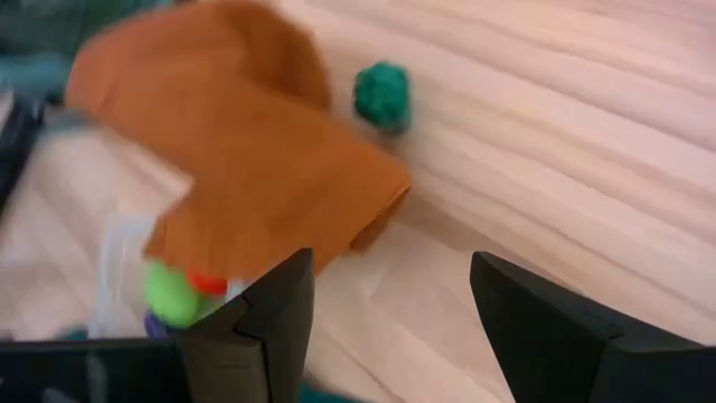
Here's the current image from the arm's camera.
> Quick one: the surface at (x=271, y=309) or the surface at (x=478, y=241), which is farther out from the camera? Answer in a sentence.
Looking at the surface at (x=478, y=241) and the surface at (x=271, y=309), the one further back is the surface at (x=478, y=241).
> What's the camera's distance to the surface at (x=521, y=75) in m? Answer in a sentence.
The estimated depth of the surface at (x=521, y=75) from the camera is 0.28 m.
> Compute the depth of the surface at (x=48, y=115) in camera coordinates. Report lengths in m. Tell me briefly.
The scene depth at the surface at (x=48, y=115) is 0.56 m.
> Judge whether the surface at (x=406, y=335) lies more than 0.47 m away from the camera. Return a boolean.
False
